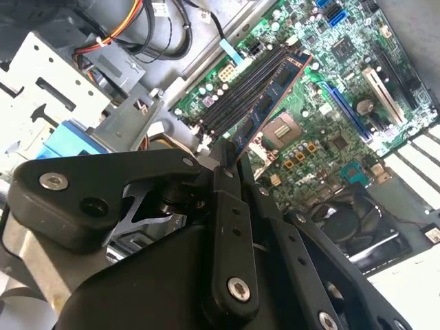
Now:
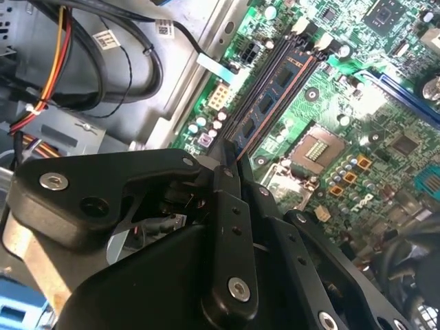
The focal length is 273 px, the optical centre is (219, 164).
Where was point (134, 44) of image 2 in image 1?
[178, 18]
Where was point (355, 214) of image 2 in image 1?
[298, 187]
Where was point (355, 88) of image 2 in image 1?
[316, 92]
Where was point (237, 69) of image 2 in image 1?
[244, 57]
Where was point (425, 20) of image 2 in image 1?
[366, 61]
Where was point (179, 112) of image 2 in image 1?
[193, 77]
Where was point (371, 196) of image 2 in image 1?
[311, 175]
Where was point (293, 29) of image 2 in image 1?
[286, 41]
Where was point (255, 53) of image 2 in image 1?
[259, 49]
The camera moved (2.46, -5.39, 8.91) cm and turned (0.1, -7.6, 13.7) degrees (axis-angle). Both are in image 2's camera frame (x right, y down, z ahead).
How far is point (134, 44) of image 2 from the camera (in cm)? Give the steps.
Same point in image 1: (178, 18)
Lens distortion: small
With the camera's turn undone = (178, 18) rotated by (-0.1, 7.6, -13.7) degrees = (182, 31)
Disparity in x = 182 - 134 = 48 px
Pixels from centre = 182 - 219 = -37 px
Depth = (focal length * move right - pixels from centre * move ahead) / disparity = (273 * 2.46 - (-37) * 8.91) / 48 = (671.58 - (-329.67)) / 48 = 1001.25 / 48 = 20.9 cm
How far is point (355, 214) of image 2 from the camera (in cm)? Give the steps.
Same point in image 1: (298, 187)
Lens distortion: small
With the camera's turn undone = (298, 187) rotated by (-0.1, 7.6, -13.7) degrees = (342, 164)
Disparity in y = 164 - 214 = -50 px
Pixels from centre = 164 - 164 = 0 px
Depth = (focal length * move down - pixels from centre * move ahead) / disparity = (273 * (-5.39) - 0 * 8.91) / (-50) = (-1471.47 - 0) / (-50) = -1471.47 / (-50) = 29.4 cm
